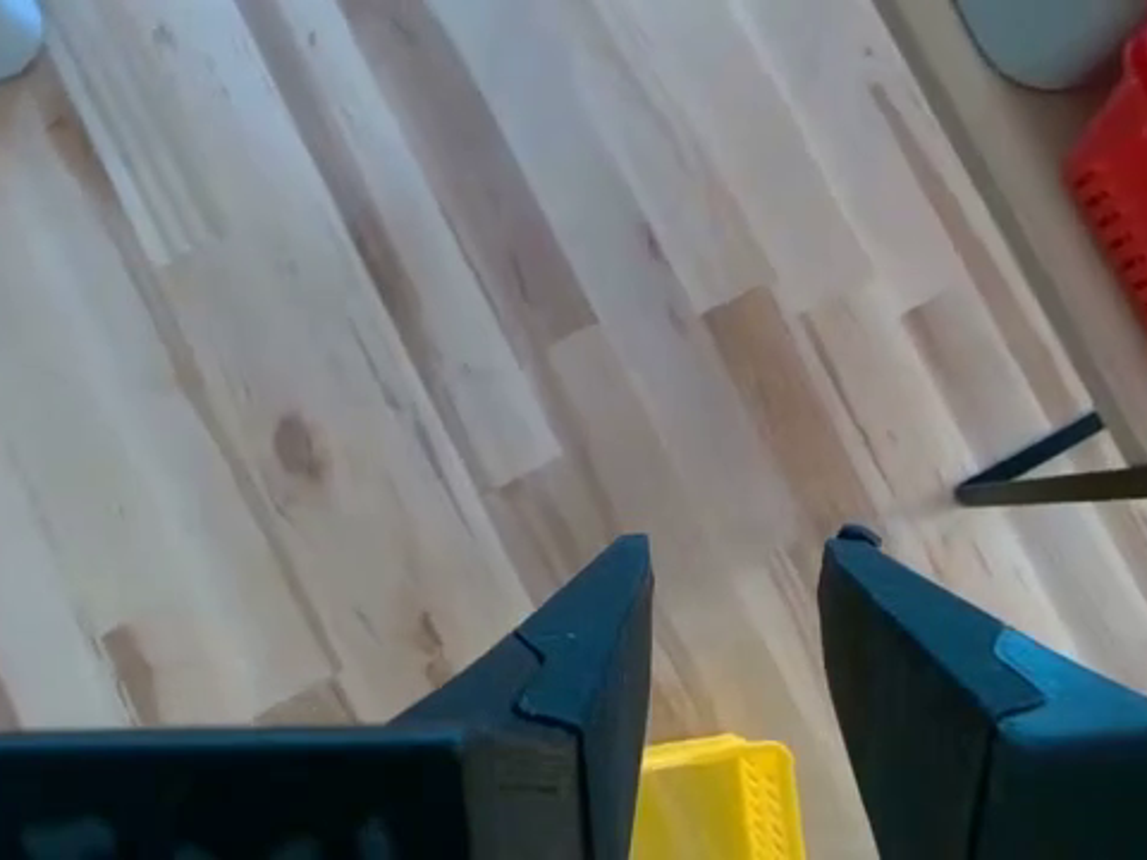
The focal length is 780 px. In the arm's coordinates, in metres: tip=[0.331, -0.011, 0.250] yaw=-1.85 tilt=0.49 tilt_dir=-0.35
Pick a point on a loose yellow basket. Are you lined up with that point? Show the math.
Loose yellow basket: pixel (710, 801)
Spot straight below the gripper: (666, 541)
Error right in the picture ≈ 0.018 m
Error up in the picture ≈ -0.111 m
Picture right, in the arm's axes = (cos(yaw), sin(yaw)) = (cos(-1.85), sin(-1.85)) = (-0.276, -0.961)
Picture up, in the arm's axes = (-sin(yaw), cos(yaw)) = (0.961, -0.276)
Move = error right × picture right + error up × picture up = 0.018 × (-0.276, -0.961) + (-0.111) × (0.961, -0.276) = (-0.112, 0.013) m
New position = tip + move = (0.331, -0.011) + (-0.112, 0.013) = (0.219, 0.002) m
Length of the move = √((-0.112)² + 0.013²) = 0.113 m
Lined up (within 0.02 m)? 0.113 ≥ 0.02, so no
